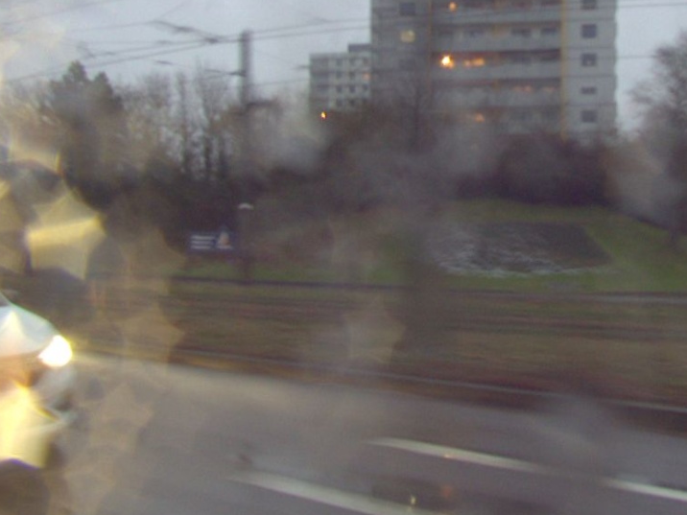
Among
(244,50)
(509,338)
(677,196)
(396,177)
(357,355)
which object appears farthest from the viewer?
(396,177)

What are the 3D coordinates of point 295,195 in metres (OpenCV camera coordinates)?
(-2.42, -3.14, 49.63)

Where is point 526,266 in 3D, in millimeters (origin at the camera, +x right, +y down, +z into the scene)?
(9213, 403, 47523)

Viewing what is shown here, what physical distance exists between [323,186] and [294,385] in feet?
135

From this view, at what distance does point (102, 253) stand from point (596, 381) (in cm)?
5842

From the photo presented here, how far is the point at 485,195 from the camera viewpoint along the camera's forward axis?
57726 millimetres

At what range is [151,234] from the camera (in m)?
64.3

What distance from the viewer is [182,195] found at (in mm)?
64246

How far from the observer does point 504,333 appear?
54.3 ft

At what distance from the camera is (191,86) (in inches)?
2875

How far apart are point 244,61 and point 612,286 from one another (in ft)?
67.2

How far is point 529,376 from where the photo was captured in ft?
31.2

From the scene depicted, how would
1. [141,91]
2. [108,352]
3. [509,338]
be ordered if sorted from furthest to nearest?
[141,91], [509,338], [108,352]

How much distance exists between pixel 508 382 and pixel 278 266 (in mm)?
43223

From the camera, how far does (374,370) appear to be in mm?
10209

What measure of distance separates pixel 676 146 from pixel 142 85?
137ft

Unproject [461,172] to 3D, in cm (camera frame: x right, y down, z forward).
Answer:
(743, -518, 5902)

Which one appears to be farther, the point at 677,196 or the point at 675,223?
the point at 675,223

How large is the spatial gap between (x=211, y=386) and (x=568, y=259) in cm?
4007

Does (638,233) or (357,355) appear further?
(638,233)

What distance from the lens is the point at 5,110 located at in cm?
6755

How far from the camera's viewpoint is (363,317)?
20.8 m

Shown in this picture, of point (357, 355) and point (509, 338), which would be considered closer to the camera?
point (357, 355)
